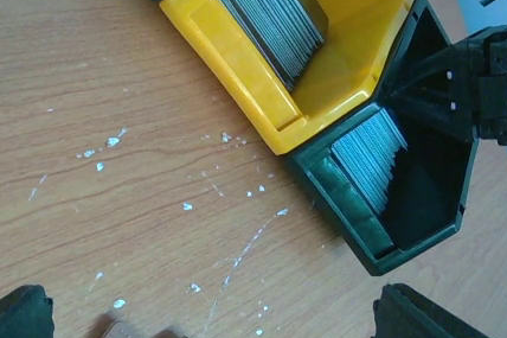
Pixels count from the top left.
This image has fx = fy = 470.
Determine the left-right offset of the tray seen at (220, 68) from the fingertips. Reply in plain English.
0.006 meters right, approximately.
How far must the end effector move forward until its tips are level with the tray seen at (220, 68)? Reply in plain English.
About 0.203 meters, forward only.
